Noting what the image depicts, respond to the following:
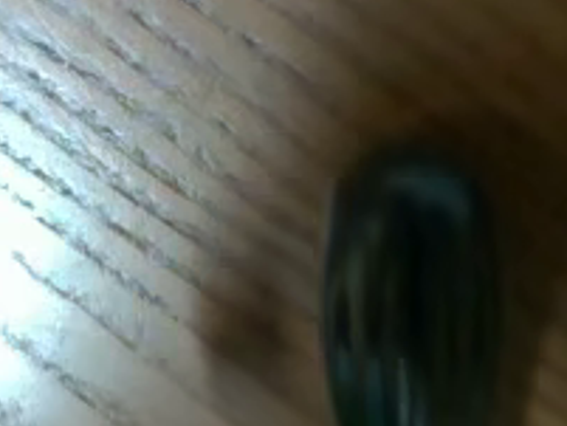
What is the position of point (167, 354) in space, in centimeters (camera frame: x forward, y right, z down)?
(13.0, -1.6, 2.0)

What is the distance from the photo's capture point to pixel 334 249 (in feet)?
0.380

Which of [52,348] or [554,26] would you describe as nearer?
[554,26]

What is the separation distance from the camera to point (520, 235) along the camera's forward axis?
0.119 m

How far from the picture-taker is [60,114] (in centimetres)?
12.2

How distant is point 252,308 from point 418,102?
36 mm

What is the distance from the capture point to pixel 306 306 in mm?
125

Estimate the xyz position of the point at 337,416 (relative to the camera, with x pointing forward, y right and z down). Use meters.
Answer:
(0.119, 0.007, 0.027)

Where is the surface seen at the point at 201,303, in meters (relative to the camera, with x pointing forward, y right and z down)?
(0.127, -0.011, 0.013)

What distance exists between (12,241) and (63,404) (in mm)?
25

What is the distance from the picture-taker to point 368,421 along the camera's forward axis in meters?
0.114

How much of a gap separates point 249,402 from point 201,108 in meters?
0.042

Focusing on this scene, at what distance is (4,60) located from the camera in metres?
0.121

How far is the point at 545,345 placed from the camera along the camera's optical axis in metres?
0.123

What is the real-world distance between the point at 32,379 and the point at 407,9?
73 millimetres

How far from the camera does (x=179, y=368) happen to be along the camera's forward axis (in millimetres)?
130

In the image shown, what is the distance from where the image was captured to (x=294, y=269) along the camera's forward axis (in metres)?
0.124

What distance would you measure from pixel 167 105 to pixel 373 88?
0.026 metres
